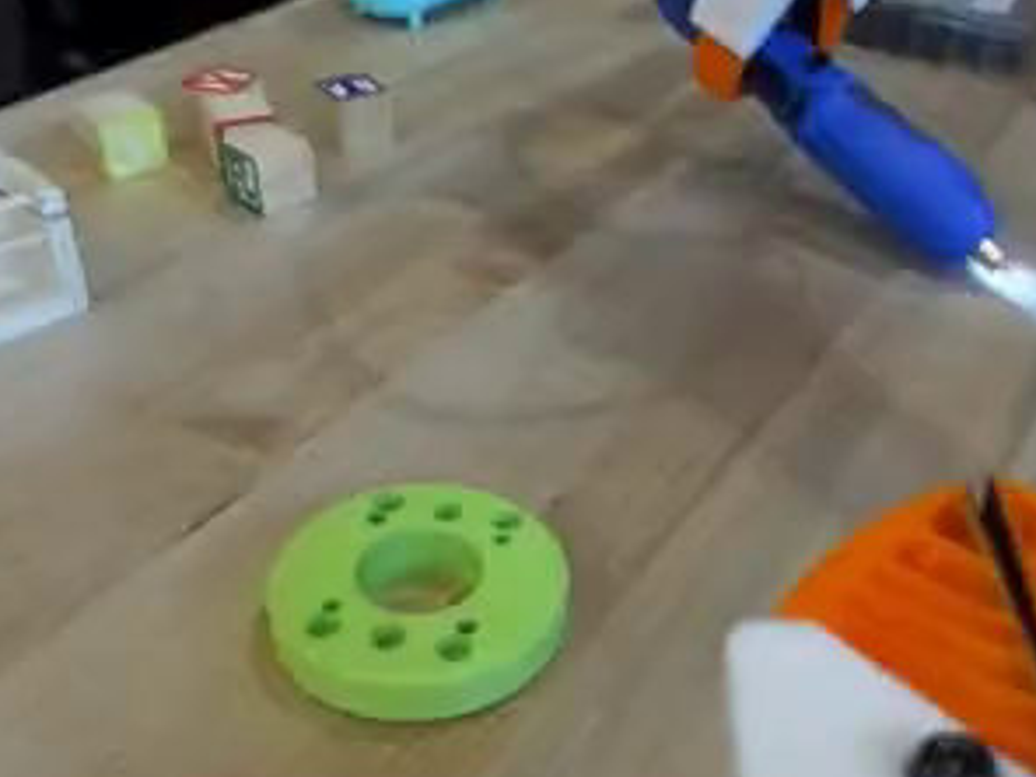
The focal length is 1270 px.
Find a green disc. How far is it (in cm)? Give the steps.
Location: (418, 586)
Edges: (267, 602), (565, 602)
Size in the image = 565 − 267 = 298 px
True size ≈ 8.5 cm
Depth = focal length × true size / size in the image = 1270 × 8.5 / 298 = 36.2 cm
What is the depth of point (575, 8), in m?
0.850
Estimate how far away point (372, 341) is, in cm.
51.4
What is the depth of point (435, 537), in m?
0.398
